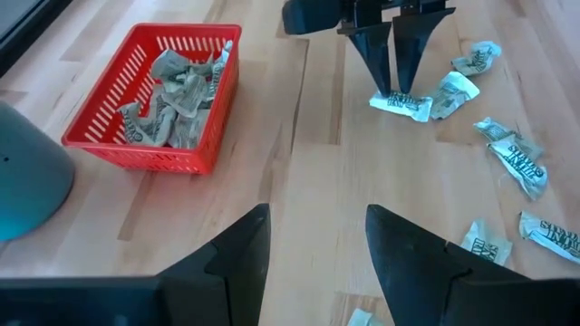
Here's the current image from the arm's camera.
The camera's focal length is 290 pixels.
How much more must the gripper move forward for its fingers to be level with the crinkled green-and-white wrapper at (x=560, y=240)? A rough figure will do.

Still 8 centimetres.

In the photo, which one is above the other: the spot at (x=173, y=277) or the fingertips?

In the photo, the fingertips are above the spot at (x=173, y=277).

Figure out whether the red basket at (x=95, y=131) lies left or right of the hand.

Left, I think.

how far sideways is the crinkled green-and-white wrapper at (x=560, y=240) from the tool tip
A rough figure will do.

Probably 18 centimetres to the right.

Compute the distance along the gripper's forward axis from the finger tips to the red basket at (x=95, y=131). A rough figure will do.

Something like 14 centimetres.

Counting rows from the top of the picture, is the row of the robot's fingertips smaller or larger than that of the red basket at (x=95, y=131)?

The row number is larger for the robot's fingertips.

